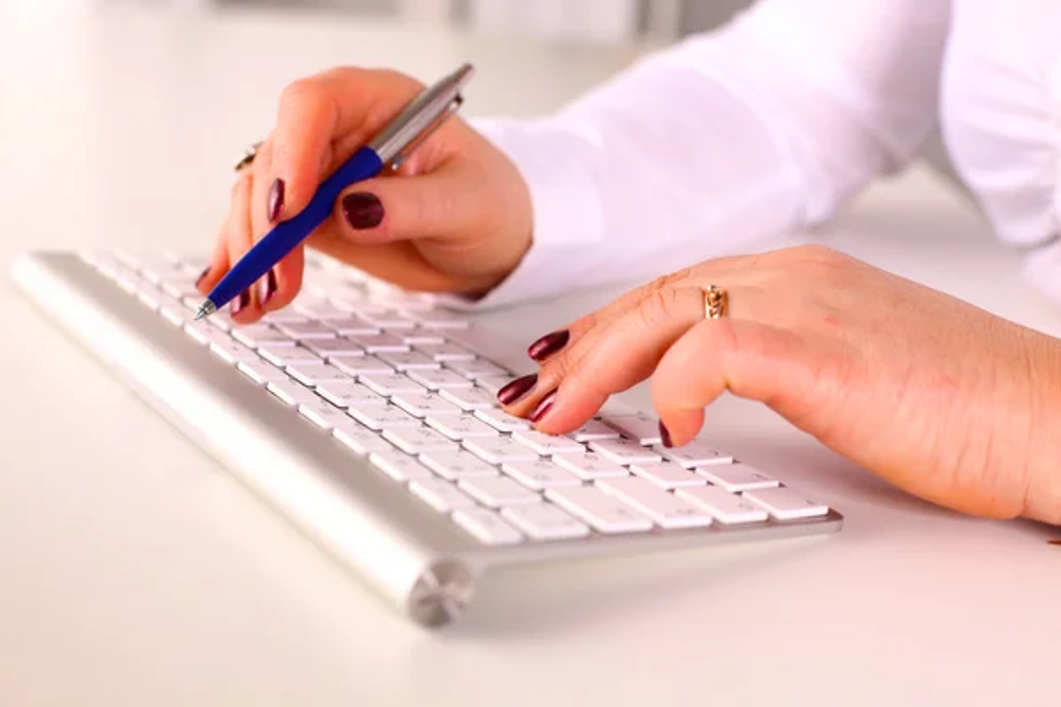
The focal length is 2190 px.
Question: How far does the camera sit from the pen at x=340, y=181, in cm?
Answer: 75 centimeters.

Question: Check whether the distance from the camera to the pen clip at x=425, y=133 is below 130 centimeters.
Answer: Yep.

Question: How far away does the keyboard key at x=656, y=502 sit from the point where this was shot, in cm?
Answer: 59 centimeters.

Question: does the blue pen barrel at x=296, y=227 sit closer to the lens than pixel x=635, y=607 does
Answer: Nope.

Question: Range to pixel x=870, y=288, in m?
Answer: 0.65 meters.

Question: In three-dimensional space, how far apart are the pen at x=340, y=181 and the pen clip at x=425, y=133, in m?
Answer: 0.04 meters.

